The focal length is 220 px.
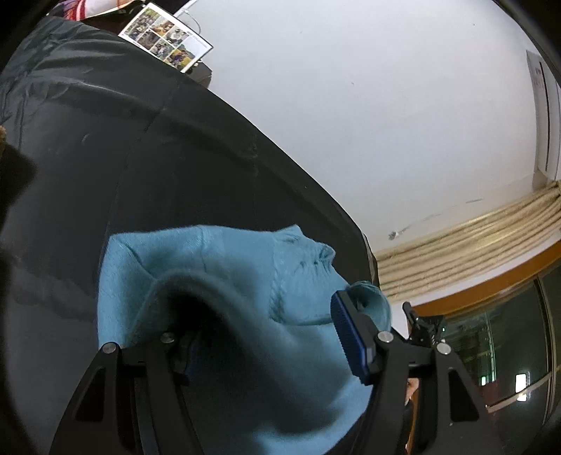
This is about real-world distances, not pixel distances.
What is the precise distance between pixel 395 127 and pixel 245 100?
659 millimetres

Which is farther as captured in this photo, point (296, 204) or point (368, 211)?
point (368, 211)

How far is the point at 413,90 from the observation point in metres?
0.597

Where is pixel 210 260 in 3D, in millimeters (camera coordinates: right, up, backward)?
(-50, -15, -160)

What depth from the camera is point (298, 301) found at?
241mm

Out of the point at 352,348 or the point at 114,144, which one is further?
the point at 114,144

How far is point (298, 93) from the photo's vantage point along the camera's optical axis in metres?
0.719

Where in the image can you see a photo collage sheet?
[164, 35]

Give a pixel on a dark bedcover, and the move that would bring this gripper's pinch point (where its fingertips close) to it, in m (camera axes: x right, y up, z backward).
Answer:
[157,147], offset (-0.109, 0.122, -0.036)

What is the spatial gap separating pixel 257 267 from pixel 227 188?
95 millimetres

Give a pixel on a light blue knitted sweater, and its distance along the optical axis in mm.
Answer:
[217,266], 164 mm

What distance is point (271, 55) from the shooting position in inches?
23.44

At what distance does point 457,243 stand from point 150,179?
144.5 centimetres

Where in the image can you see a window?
[491, 350]

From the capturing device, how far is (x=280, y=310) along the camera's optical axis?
8.46 inches

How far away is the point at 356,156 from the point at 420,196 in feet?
1.596

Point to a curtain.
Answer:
[473, 245]

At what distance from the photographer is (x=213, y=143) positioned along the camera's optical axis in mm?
233

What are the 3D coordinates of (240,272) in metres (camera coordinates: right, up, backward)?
(-0.030, -0.028, -0.183)

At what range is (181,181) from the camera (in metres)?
0.182

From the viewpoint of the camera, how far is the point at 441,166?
84.2 centimetres

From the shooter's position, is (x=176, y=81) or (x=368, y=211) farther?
(x=368, y=211)
